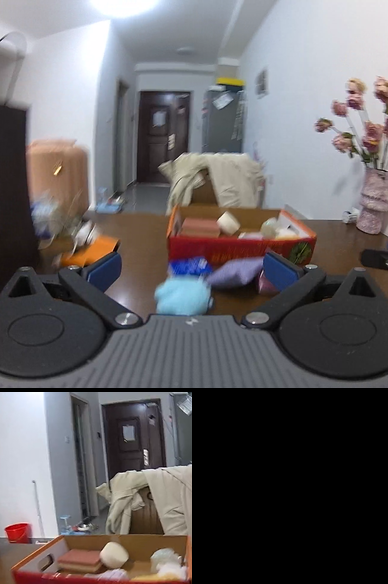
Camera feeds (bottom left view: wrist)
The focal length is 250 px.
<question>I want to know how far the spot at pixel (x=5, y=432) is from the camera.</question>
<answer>306 centimeters</answer>
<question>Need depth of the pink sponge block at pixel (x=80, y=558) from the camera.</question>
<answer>55 centimeters</answer>
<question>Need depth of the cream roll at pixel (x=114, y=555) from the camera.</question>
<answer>54 centimeters</answer>
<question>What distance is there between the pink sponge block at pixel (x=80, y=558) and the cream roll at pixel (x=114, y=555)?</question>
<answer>8 centimeters</answer>
